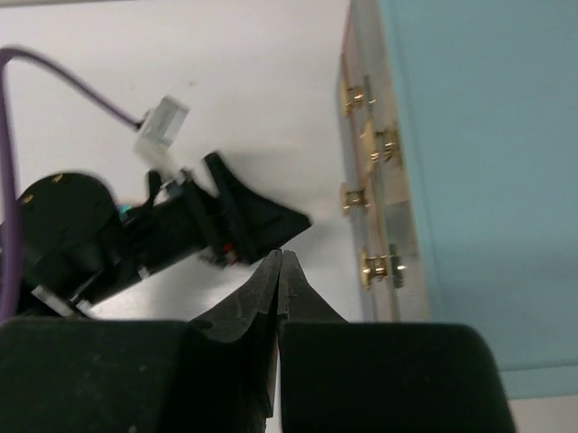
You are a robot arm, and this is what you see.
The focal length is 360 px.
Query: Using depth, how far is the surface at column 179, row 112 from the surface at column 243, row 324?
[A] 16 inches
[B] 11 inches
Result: B
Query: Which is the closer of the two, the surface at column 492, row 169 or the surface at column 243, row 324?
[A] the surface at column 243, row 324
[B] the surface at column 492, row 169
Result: A
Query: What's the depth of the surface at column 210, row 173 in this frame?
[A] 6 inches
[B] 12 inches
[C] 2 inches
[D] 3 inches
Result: B
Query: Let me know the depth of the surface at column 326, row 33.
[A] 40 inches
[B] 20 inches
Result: B
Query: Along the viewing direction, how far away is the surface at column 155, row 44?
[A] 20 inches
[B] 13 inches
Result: A
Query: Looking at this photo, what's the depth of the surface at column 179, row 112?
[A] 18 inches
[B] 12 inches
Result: B
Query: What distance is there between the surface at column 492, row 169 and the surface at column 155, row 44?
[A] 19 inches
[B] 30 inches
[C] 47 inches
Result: A
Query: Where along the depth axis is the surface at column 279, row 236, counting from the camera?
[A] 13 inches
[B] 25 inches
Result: A
